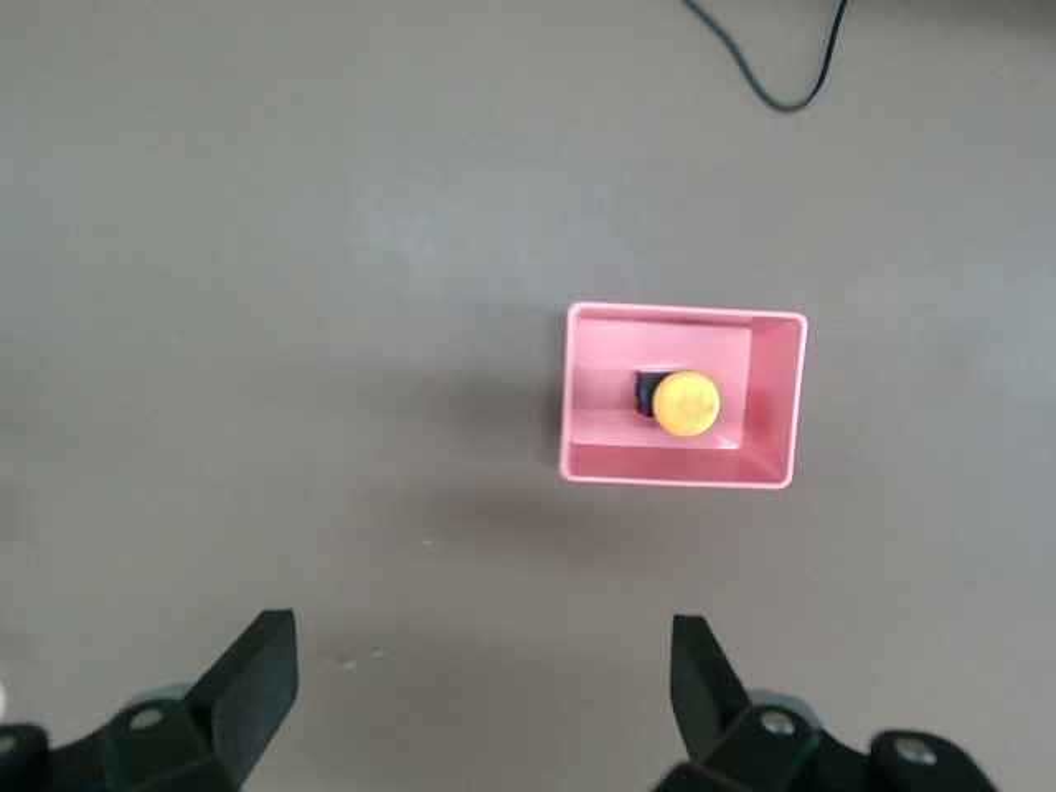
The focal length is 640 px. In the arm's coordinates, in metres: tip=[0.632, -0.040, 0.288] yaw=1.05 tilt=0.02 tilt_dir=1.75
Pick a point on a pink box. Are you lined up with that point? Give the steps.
Pink box: at (749, 350)
Where the gripper would land: (508, 437)
Offset right in the picture ≈ 0.173 m
Offset up in the picture ≈ 0.061 m
Picture right, in the arm's axes = (cos(yaw), sin(yaw)) = (cos(1.05), sin(1.05)) = (0.498, 0.867)
Picture up, in the arm's axes = (-sin(yaw), cos(yaw)) = (-0.867, 0.498)
Move = offset right · picture right + offset up · picture up = 0.173 · (0.498, 0.867) + 0.061 · (-0.867, 0.498) = (0.033, 0.180) m
Goal = tip + move = (0.632, -0.040) + (0.033, 0.180) = (0.665, 0.140) m
Distance to move = √(0.033² + 0.180²) = 0.183 m
Lined up (within 0.02 m)? 0.183 ≥ 0.02, so no
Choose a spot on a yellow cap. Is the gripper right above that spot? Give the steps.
Yellow cap: at (687, 396)
Where the gripper would land: (508, 437)
Offset right in the picture ≈ 0.107 m
Offset up in the picture ≈ 0.037 m
Picture right, in the arm's axes = (cos(yaw), sin(yaw)) = (cos(1.05), sin(1.05)) = (0.498, 0.867)
Picture up, in the arm's axes = (-sin(yaw), cos(yaw)) = (-0.867, 0.498)
Move = offset right · picture right + offset up · picture up = 0.107 · (0.498, 0.867) + 0.037 · (-0.867, 0.498) = (0.021, 0.111) m
Goal = tip + move = (0.632, -0.040) + (0.021, 0.111) = (0.653, 0.071) m
Distance to move = √(0.021² + 0.111²) = 0.113 m
Lined up (within 0.02 m)? 0.113 ≥ 0.02, so no
